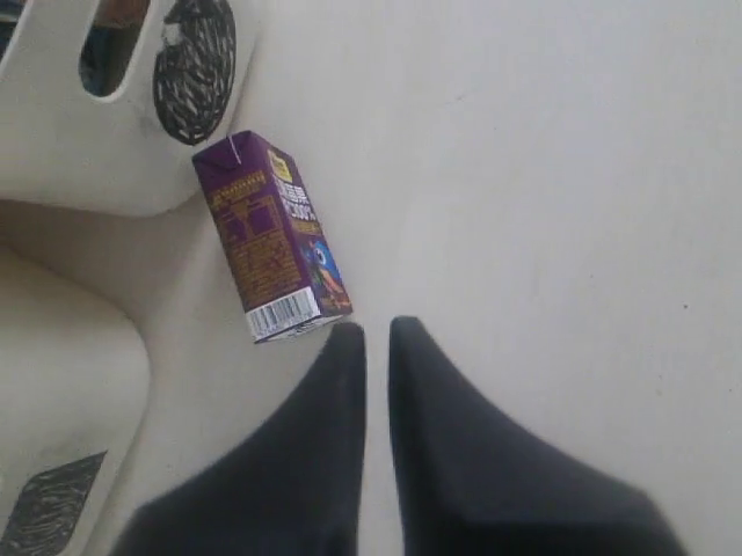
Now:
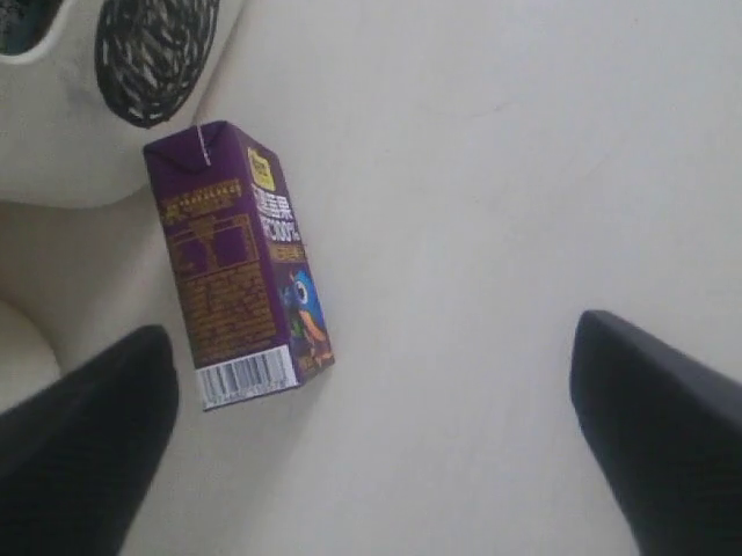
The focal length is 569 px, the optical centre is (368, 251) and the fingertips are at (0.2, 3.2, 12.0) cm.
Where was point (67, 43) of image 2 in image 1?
[135, 86]
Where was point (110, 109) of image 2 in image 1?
[166, 132]
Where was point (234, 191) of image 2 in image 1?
[260, 180]
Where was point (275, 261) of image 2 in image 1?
[296, 230]
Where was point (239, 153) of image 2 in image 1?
[261, 153]
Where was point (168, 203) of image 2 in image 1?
[214, 194]
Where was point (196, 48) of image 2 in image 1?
[222, 82]
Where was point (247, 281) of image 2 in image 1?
[276, 243]
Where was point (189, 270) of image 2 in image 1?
[234, 241]
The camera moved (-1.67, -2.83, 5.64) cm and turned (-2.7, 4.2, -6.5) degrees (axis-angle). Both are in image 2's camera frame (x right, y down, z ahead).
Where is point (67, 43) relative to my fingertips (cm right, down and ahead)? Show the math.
Match in image 1: (135, 86)
Lens distortion: small
Corrected for the turn = (135, 86) rotated by (2.7, -4.2, 6.5) degrees = (104, 21)
Parallax in x = 104 - 67 = 37 px
Pixels from centre = 104 - 368 = -264 px
Depth = (focal length * move right - pixels from centre * move ahead) / parallax = (569 * (-1.67) - (-264) * 5.64) / 37 = (-950.23 - (-1488.96)) / 37 = 538.73 / 37 = 14.6 cm
Right of the camera = (x - centre x) * depth / focal length = (67 - 368) * 14.6 / 569 = -7.7 cm
Down from the camera = (y - centre y) * depth / focal length = (43 - 251) * 14.6 / 569 = -5.3 cm
Offset = (right, down, depth) - fingertips = (-7.7, -5.3, 14.6) - (0.2, 3.2, 12.0) = (-7.9, -8.5, 2.6) cm
If I closed now, would that point be between the fingertips? no
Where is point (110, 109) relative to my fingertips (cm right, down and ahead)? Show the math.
Match in image 1: (166, 132)
Lens distortion: small
Corrected for the turn = (166, 132) rotated by (2.7, -4.2, 6.5) degrees = (132, 74)
Parallax in y = 74 - 109 = -35 px
Pixels from centre = 74 - 251 = -177 px
Depth = (focal length * move down - pixels from centre * move ahead) / parallax = (569 * (-2.83) - (-177) * 5.64) / (-35) = (-1610.27 - (-998.28)) / (-35) = -611.99 / (-35) = 17.5 cm
Right of the camera ≈ -7.8 cm
Down from the camera ≈ -4.3 cm
Offset = (right, down, depth) - fingertips = (-7.8, -4.3, 17.5) - (0.2, 3.2, 12.0) = (-8.0, -7.5, 5.5) cm
If I closed now, would that point be between the fingertips? no
